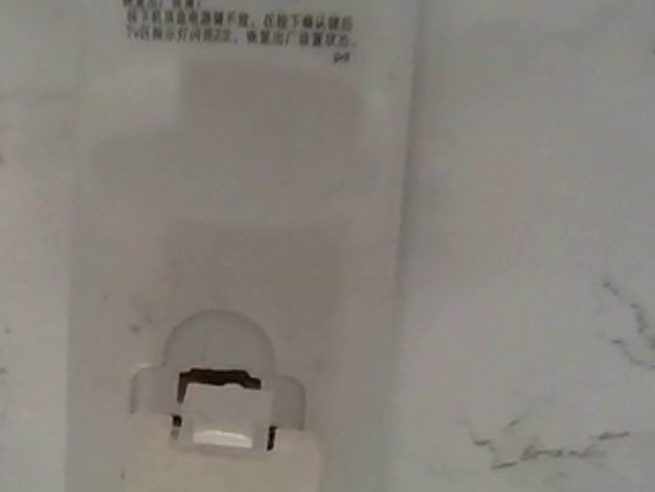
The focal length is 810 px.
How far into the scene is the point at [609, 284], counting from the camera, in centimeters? 13.3 centimeters from the camera.
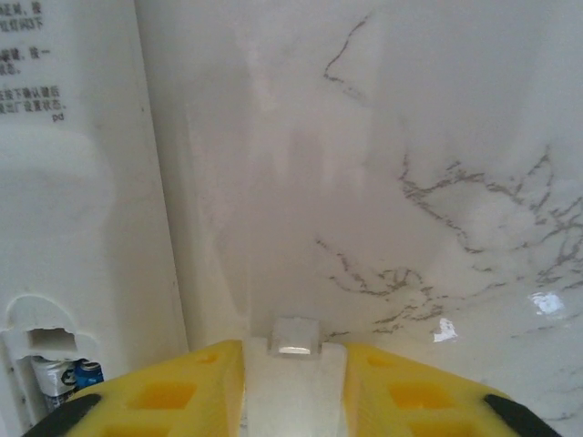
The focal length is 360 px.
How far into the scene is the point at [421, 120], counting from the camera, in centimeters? 7.4 centimeters from the camera.
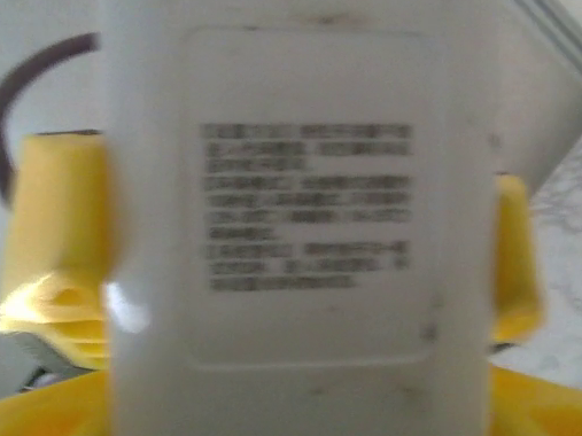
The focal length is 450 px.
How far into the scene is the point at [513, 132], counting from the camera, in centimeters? 74.1 centimeters from the camera.
